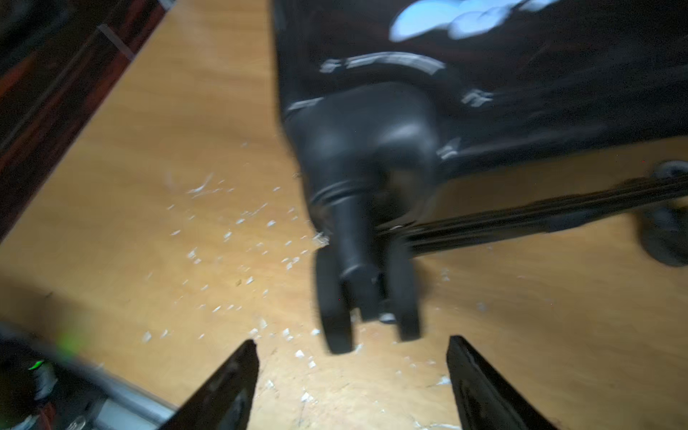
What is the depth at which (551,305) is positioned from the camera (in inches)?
10.81

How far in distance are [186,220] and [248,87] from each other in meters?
0.256

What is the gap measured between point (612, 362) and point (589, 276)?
0.082m

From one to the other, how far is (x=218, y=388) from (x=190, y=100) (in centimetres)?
53.6

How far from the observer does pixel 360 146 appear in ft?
0.343

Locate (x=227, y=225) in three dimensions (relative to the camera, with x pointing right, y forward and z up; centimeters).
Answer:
(-17.5, 36.5, -1.4)

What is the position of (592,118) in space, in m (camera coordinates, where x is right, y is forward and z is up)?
(0.101, 0.098, 0.037)

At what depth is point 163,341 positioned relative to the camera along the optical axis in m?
0.322

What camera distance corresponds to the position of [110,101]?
50.3 cm

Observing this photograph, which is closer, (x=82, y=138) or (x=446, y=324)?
(x=446, y=324)

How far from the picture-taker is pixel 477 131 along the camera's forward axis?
0.329 ft

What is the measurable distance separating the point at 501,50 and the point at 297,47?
97mm

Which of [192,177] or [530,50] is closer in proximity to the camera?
[530,50]

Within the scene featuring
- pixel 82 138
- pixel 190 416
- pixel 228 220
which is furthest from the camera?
pixel 82 138

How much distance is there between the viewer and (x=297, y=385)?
28.2 cm

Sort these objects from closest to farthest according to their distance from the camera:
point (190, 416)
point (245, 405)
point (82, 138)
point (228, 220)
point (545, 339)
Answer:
point (190, 416) → point (245, 405) → point (545, 339) → point (228, 220) → point (82, 138)

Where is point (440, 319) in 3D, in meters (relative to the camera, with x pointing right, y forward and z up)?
(0.113, 0.285, -0.114)

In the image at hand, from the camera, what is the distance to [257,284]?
32.9 centimetres

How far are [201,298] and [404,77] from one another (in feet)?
1.172

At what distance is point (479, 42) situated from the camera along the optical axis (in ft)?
0.371

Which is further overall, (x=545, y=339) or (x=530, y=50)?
(x=545, y=339)

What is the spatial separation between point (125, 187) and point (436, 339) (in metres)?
0.534

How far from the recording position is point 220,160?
1.339 ft
